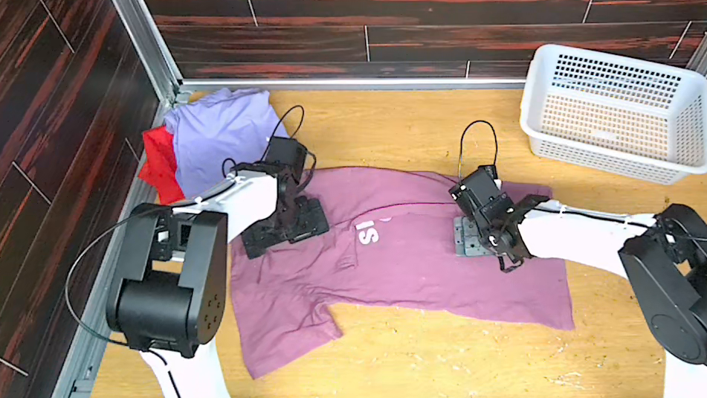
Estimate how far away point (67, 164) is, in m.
0.911
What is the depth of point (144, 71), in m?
1.180
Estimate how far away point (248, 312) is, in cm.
90.5
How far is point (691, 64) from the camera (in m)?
1.213
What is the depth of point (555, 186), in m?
1.055
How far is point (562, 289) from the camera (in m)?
0.928
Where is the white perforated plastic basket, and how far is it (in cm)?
(631, 117), 115.9 cm
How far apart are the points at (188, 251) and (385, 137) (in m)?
0.671
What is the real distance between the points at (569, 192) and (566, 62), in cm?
29.1
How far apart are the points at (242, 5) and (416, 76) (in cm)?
41.7
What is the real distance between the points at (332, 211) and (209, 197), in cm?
43.6
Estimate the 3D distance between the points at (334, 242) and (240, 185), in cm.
34.6
